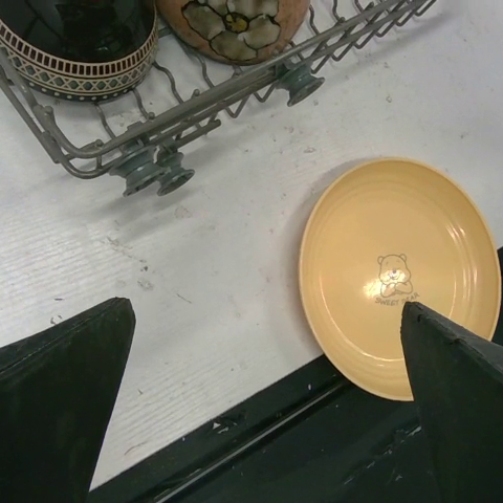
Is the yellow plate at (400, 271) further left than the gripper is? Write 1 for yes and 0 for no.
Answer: 0
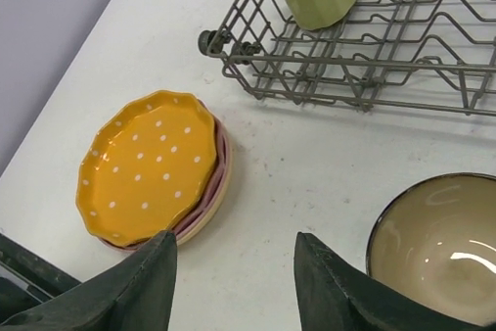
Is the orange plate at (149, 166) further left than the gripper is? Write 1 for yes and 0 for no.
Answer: 1
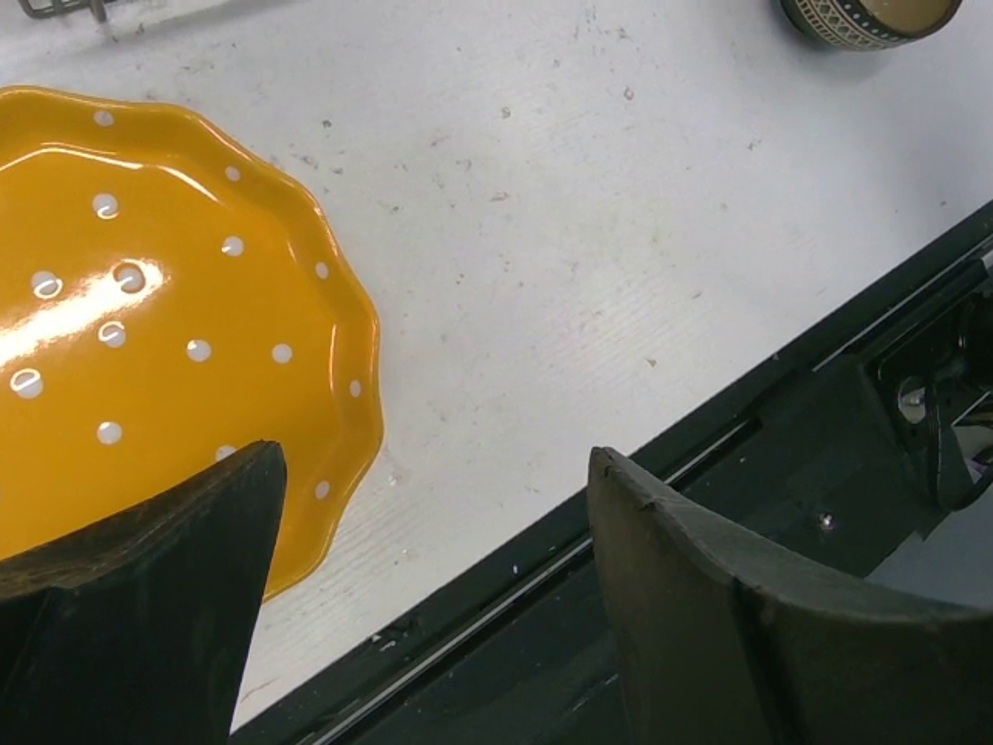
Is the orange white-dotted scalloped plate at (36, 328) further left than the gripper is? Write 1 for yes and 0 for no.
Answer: 1
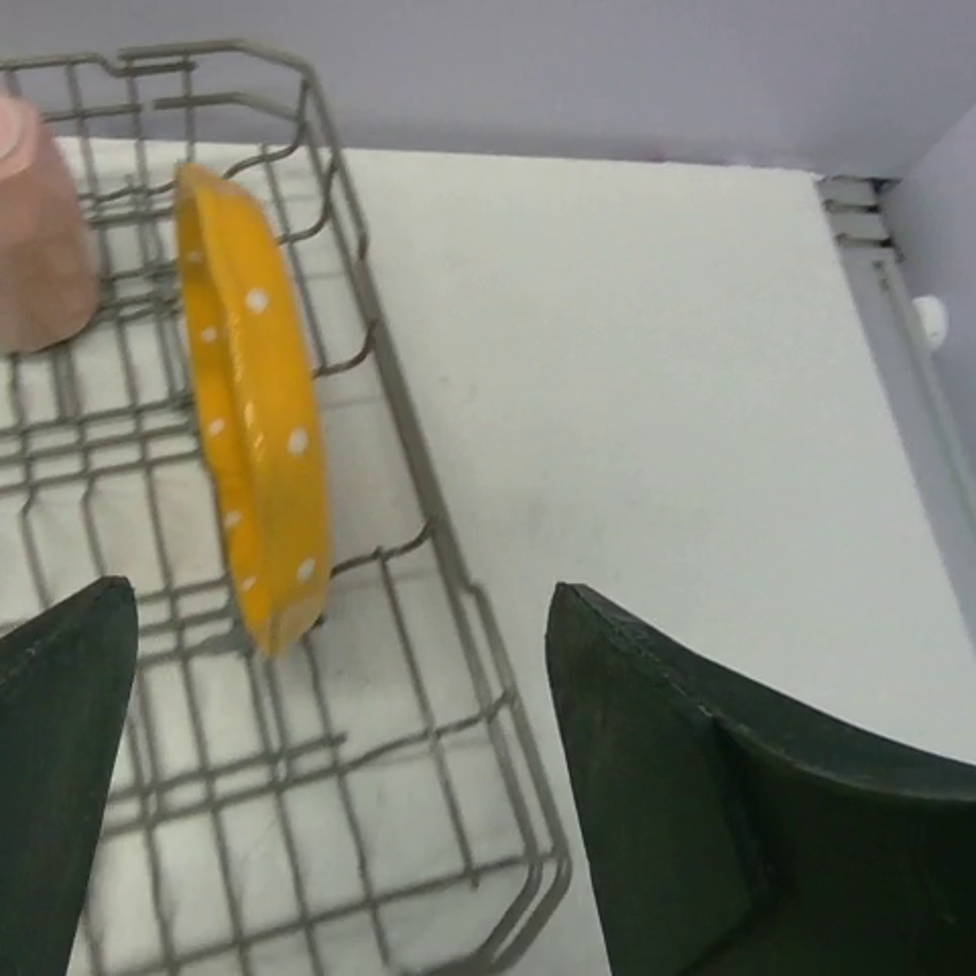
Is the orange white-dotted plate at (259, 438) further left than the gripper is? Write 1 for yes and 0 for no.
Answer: 1
